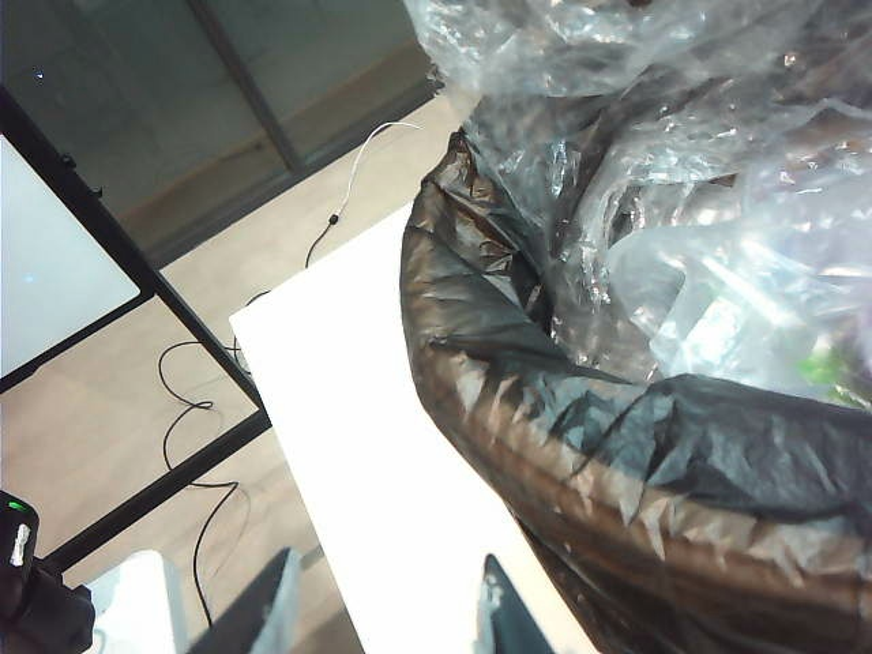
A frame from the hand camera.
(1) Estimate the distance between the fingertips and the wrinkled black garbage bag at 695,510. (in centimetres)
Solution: Roughly 5.3 centimetres.
